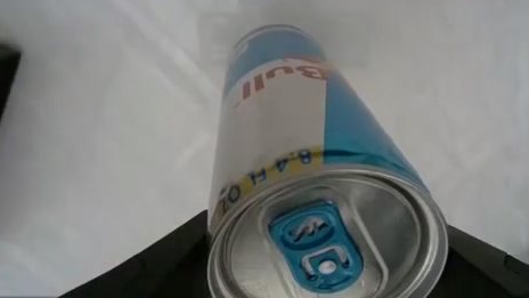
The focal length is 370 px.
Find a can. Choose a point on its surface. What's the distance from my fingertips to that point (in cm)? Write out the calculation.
Where the fingertips would meet: at (303, 224), depth ≈ 11.0 cm
Can: at (327, 224), depth ≈ 7.7 cm
Forward = object depth − fingertip depth = 7.7 − 11.0 = -3.3 cm
Right of the fingertips ≈ 0.2 cm
Down from the fingertips ≈ -0.6 cm
Distance = √(forward² + right² + down²) = √((-3.3)² + 0.2² + (-0.6)²) = 3.4 cm
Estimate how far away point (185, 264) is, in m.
0.074
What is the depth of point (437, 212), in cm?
7.5
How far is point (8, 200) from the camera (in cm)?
24.6
